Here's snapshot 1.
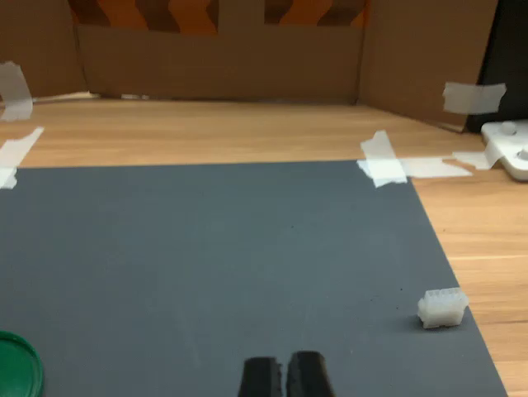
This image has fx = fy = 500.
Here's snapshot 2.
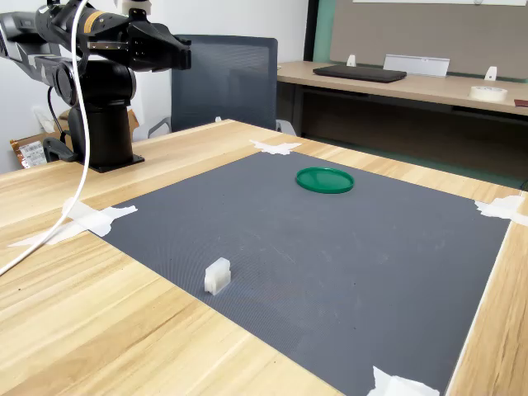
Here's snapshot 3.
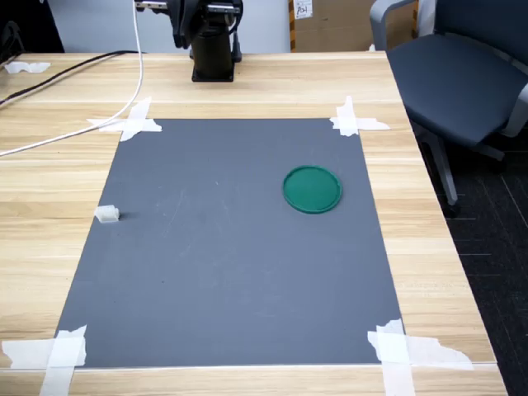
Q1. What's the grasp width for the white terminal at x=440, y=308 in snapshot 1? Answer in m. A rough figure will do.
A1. 0.03

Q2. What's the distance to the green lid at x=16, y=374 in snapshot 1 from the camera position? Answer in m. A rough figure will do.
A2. 0.30

